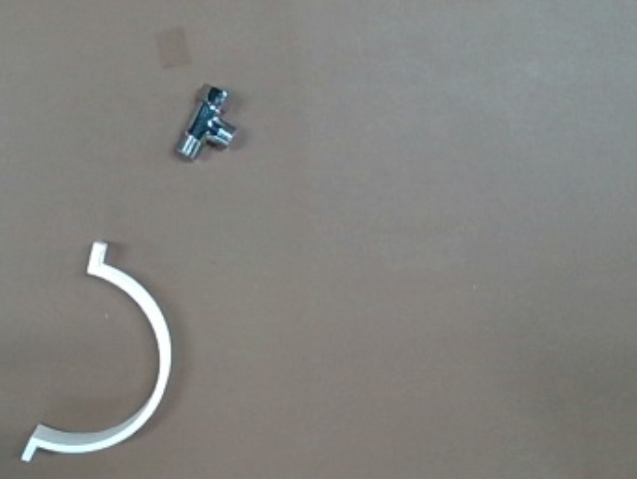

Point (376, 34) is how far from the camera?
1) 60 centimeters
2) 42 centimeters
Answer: 1)
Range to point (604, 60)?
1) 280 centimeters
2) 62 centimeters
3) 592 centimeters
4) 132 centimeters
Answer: 2)
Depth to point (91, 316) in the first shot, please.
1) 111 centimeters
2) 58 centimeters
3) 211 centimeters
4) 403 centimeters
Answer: 2)
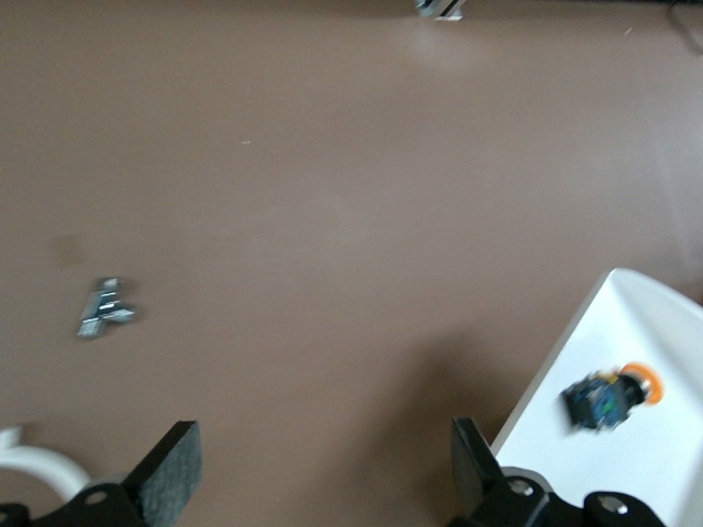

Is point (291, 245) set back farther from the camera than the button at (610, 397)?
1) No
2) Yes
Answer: 2)
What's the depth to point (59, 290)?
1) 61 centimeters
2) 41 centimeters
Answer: 2)
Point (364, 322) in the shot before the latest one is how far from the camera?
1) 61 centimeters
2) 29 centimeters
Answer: 1)
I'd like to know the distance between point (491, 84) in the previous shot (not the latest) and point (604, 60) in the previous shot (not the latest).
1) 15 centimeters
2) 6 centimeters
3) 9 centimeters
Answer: 3)
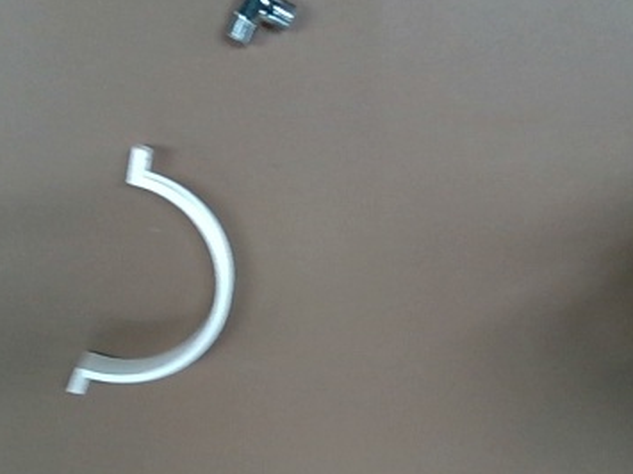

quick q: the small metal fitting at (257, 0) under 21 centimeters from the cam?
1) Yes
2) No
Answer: 2)
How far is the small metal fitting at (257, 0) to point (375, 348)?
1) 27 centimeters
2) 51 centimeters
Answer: 1)
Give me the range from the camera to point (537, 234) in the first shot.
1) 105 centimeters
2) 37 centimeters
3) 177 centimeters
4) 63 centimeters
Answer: 4)
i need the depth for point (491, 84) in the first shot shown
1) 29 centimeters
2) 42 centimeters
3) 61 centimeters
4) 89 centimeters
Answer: 3)
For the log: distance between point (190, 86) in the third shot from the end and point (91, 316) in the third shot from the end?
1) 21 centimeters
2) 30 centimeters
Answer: 1)
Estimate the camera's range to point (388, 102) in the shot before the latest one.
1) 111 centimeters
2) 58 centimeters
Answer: 2)
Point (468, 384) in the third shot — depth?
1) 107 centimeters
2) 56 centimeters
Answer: 2)
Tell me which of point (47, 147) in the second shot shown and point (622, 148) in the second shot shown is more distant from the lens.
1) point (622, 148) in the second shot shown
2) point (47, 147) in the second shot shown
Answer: 1)
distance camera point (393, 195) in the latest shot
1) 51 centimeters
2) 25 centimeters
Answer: 1)
